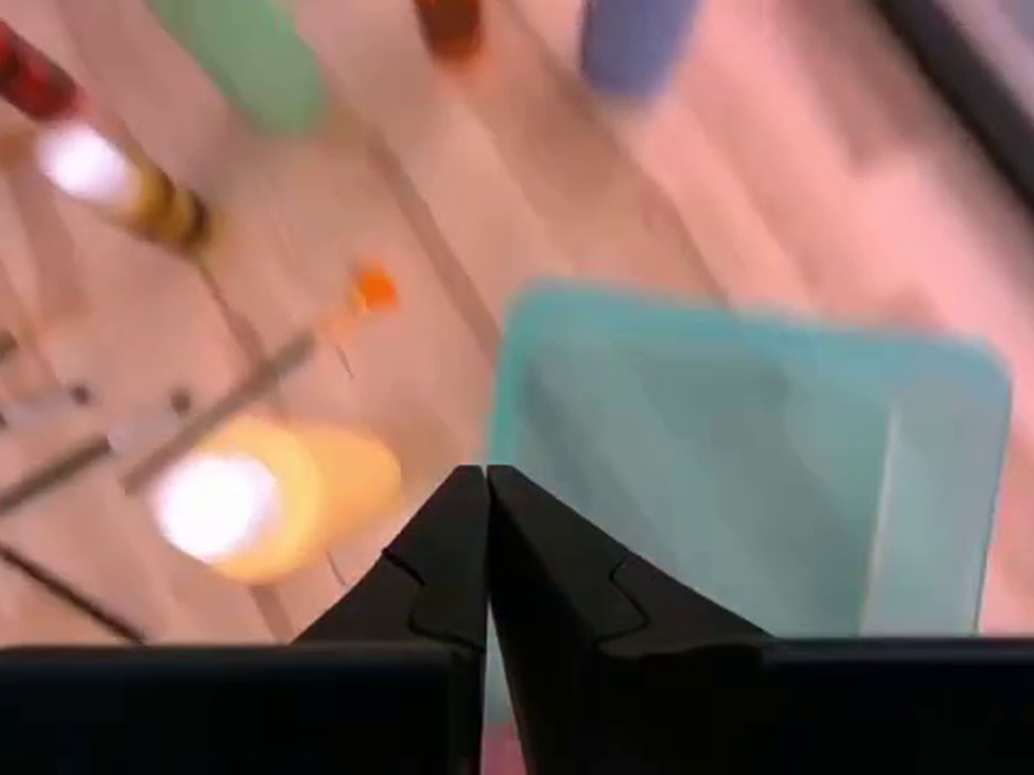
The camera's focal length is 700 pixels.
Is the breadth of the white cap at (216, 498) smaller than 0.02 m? No.
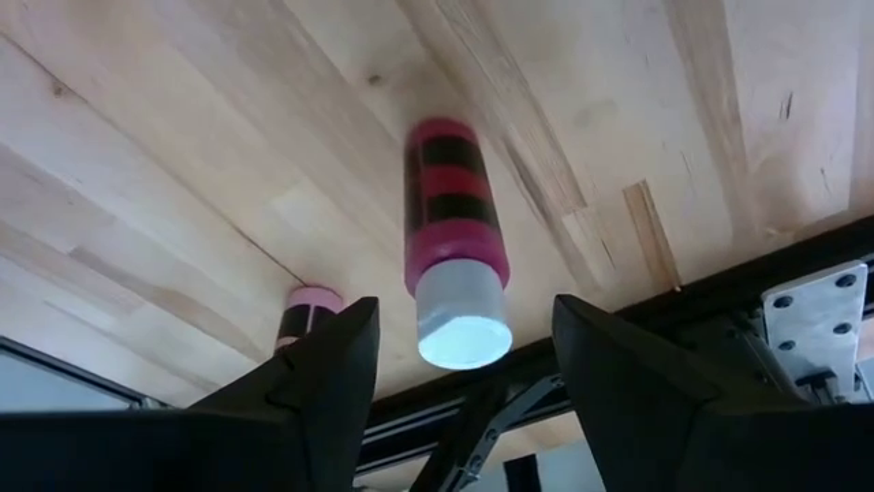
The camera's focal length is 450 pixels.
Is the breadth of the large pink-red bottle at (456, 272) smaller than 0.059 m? Yes.
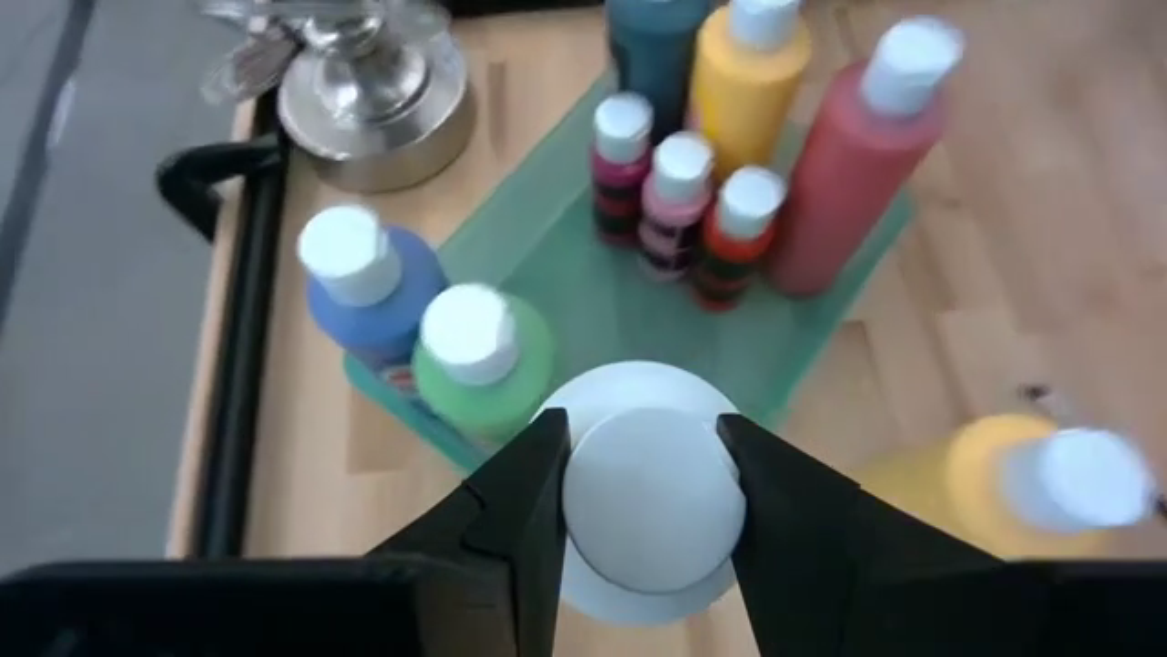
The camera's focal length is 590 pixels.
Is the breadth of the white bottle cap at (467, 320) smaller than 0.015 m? No.
